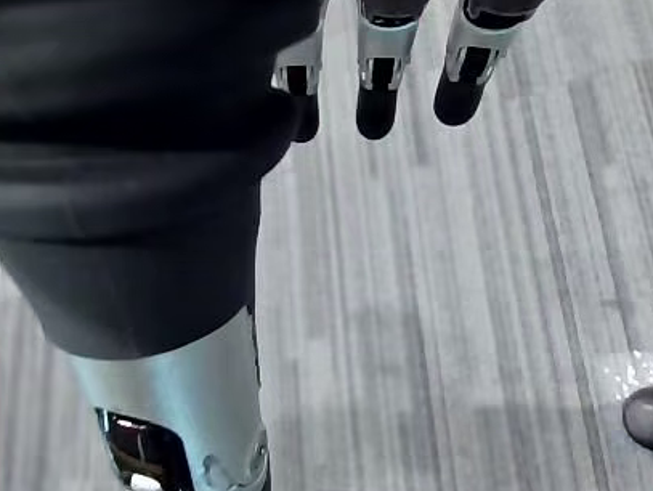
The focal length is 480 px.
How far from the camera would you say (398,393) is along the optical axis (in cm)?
63.9

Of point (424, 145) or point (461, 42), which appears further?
point (424, 145)

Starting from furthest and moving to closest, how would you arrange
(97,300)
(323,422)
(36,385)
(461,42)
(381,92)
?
(36,385) > (323,422) > (381,92) > (461,42) > (97,300)

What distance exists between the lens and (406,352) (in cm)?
64.4

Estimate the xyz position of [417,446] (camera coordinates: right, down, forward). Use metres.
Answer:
(0.116, 0.253, 0.616)

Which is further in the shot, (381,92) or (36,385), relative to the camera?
(36,385)

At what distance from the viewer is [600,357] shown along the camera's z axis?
21.81 inches

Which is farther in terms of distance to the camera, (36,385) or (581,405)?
(36,385)

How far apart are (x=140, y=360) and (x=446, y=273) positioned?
611mm

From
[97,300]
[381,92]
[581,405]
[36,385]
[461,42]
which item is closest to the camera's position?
[97,300]

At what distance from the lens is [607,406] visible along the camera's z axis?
0.543 m

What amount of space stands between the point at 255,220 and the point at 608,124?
0.660 meters

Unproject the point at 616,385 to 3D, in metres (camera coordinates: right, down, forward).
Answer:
(0.318, 0.153, 0.544)

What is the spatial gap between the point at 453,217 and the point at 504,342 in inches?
6.79

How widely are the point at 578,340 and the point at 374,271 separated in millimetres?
260

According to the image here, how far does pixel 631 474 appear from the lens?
524mm

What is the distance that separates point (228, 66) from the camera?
5.0cm

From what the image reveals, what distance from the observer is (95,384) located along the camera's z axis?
62 mm

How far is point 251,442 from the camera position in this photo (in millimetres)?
79

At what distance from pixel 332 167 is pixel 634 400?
48.5 cm

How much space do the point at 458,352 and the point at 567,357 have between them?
0.121m

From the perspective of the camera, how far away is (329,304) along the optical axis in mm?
709

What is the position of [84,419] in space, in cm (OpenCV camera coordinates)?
(-45.6, 32.9, 89.7)
